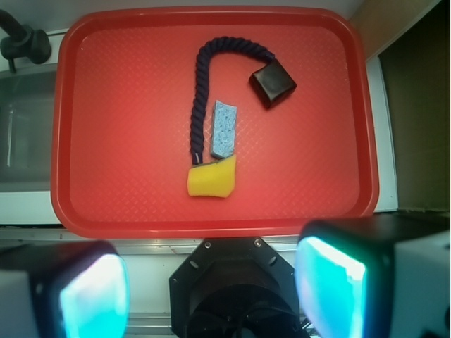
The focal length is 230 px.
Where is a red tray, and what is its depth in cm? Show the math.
Location: (127, 126)
Endpoints: (54, 127), (371, 117)
Size in the image = √((371 − 54)² + (127 − 117)²) = 317 px
Actual size ≈ 41.3 cm
Depth = focal length × actual size ÷ size in the image = 230 × 41.3 ÷ 317 = 30.0 cm
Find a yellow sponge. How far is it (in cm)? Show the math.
Location: (211, 177)
Endpoints: (187, 176), (235, 176)
Size in the image = 235 − 187 = 48 px
Actual size ≈ 5.8 cm
Depth = focal length × actual size ÷ size in the image = 230 × 5.8 ÷ 48 = 27.8 cm
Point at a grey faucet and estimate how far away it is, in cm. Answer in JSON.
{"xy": [20, 39], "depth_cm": 27.6}
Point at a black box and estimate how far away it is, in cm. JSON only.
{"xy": [271, 82], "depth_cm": 29.3}
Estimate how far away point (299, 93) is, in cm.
31.2
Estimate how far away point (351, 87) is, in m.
0.311
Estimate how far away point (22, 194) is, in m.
0.302
